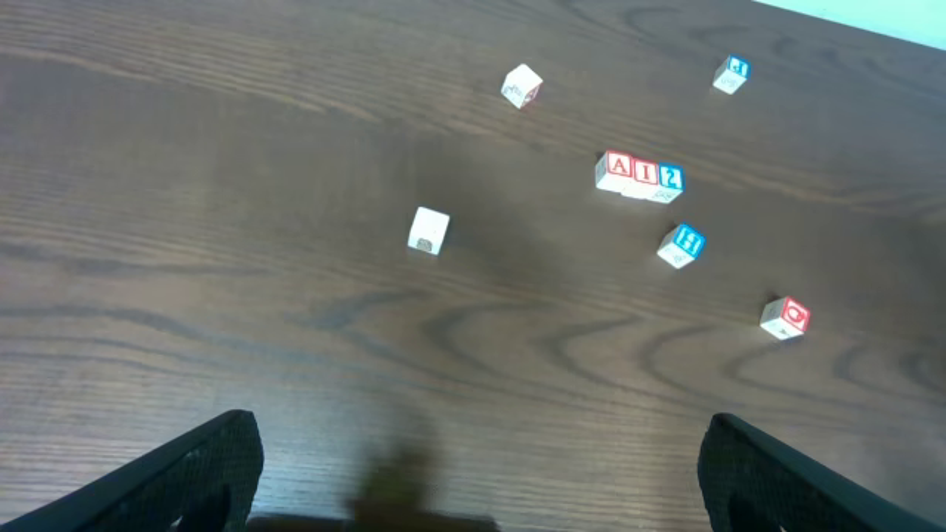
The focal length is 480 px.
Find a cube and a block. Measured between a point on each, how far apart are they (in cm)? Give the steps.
Cube: at (521, 86), depth: about 52.6 cm
Block: at (787, 316), depth: about 49.0 cm
Difference in the image plane: about 36.8 cm
Depth difference = 52.6 - 49.0 = 3.6 cm
Total distance = sqrt(difference in the image plane^2 + depth difference^2) = sqrt(36.8^2 + 3.6^2) = 37.0 cm
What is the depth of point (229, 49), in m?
0.50
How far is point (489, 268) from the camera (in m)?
0.47
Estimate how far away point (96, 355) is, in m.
0.38
